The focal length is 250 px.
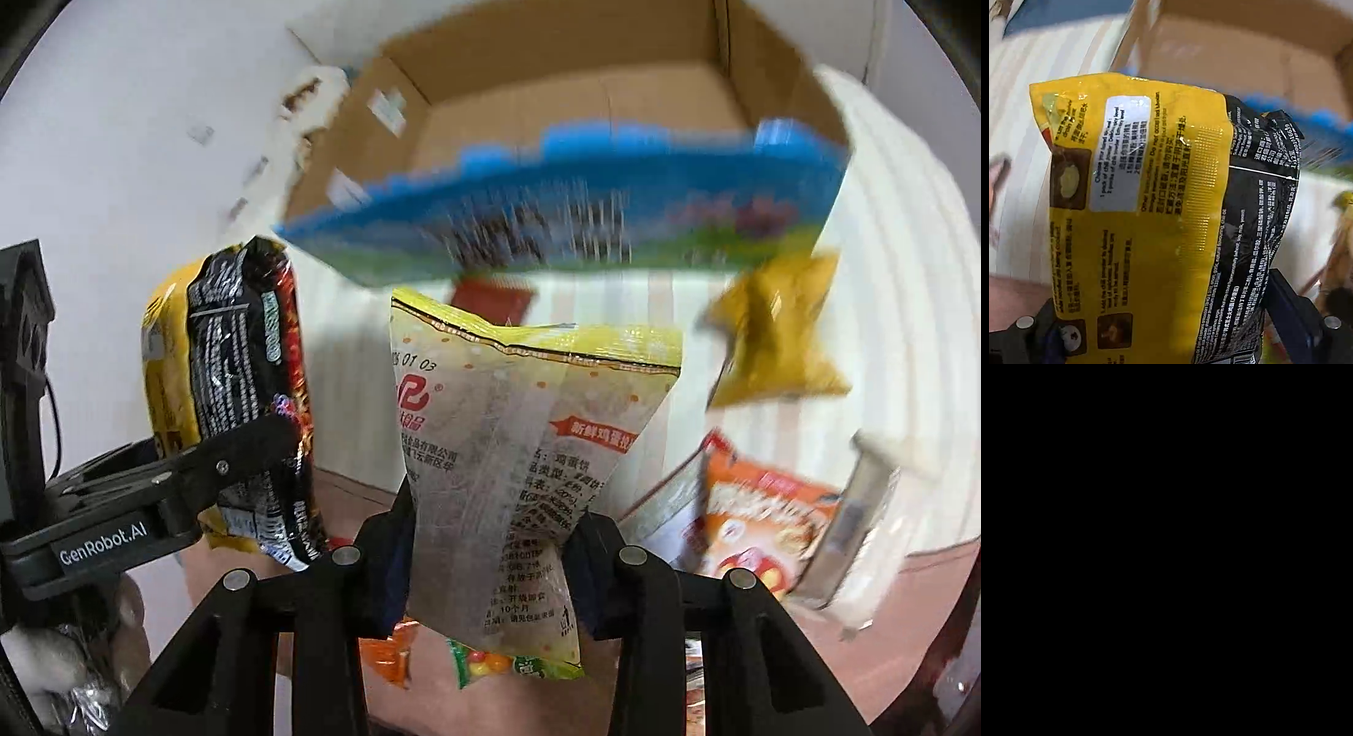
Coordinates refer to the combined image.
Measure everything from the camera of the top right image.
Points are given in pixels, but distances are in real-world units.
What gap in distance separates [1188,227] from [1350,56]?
1.366ft

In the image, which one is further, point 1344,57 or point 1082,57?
point 1344,57

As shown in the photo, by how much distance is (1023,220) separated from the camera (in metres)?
0.179

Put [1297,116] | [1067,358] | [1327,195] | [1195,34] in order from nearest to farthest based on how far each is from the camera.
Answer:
[1067,358] → [1297,116] → [1327,195] → [1195,34]

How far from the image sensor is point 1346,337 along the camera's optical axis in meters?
0.051

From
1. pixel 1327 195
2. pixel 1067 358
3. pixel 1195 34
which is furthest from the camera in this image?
pixel 1195 34

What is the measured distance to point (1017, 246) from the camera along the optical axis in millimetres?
173

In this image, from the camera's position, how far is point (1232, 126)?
0.251 ft

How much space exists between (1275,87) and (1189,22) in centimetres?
14.4

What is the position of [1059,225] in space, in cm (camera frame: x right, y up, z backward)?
(-3.1, -1.2, -6.4)

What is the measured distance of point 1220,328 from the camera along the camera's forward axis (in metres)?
0.083

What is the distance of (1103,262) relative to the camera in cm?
6.9

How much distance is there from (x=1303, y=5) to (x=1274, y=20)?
0.175 feet

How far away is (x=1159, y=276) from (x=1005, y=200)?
0.174 m

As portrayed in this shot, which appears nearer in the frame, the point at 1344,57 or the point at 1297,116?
the point at 1297,116

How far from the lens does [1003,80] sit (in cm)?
20.6

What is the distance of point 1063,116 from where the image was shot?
0.064 m

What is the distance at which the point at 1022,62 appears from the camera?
215 millimetres

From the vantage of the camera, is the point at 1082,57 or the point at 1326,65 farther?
the point at 1326,65

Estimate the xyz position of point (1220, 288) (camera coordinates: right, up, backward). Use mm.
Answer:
(17, -37, -80)

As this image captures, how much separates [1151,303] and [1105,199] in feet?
0.121

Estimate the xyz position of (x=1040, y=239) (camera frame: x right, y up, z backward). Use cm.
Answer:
(-10.6, -4.4, -17.8)

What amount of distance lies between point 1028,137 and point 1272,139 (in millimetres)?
200
